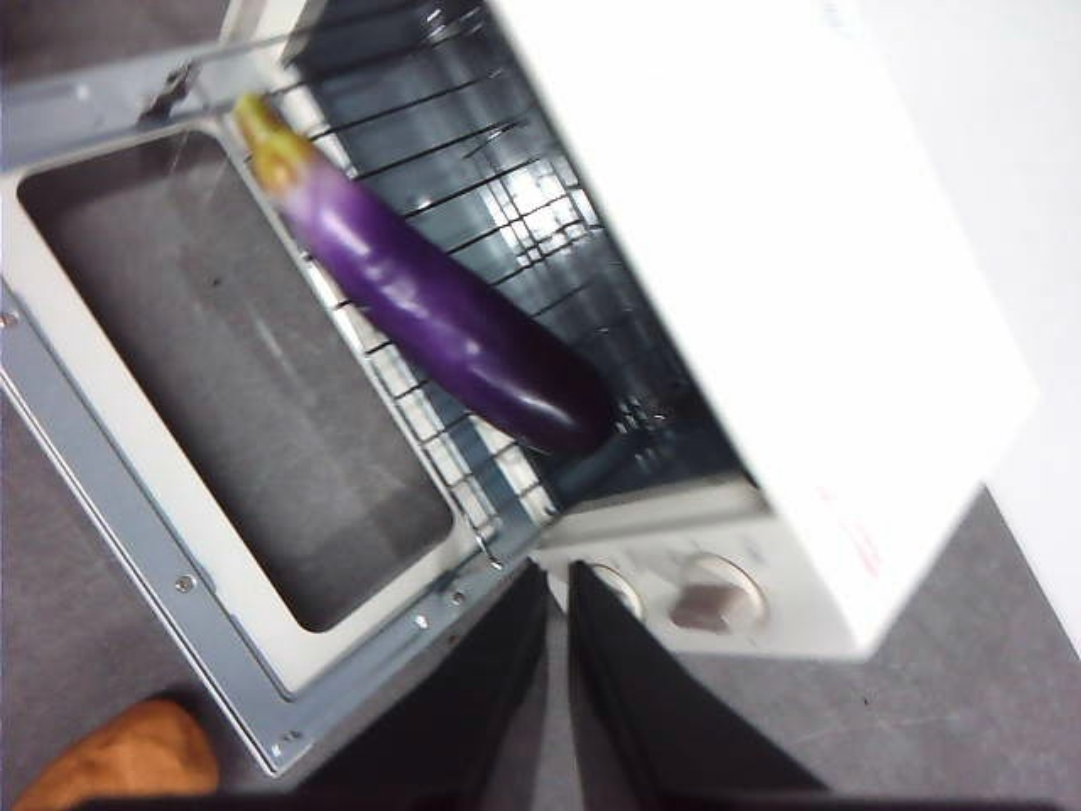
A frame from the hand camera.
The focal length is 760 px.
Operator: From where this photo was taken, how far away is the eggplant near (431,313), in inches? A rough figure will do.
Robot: 12in.
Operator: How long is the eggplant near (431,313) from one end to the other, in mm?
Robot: 182mm.
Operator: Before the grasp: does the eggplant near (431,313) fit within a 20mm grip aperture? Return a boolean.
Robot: False
